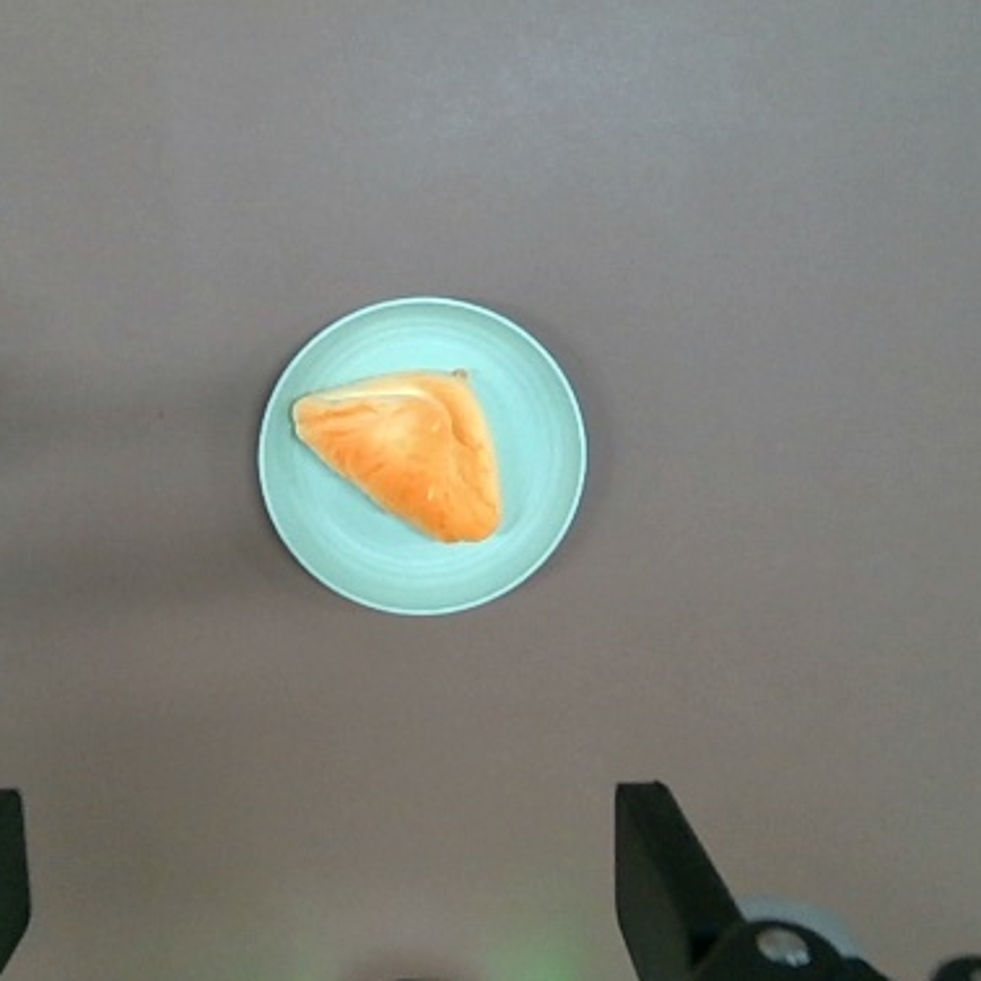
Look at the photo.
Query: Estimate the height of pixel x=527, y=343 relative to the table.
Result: 16 millimeters
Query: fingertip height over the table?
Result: 475 millimeters
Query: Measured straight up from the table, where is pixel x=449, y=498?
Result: 36 millimeters
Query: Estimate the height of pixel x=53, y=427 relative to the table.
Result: 0 millimeters
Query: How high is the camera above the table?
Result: 616 millimeters
